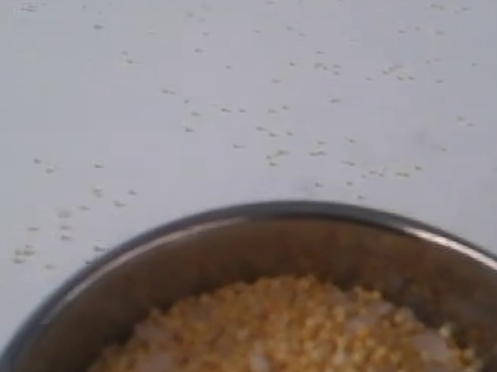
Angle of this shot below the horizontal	39°
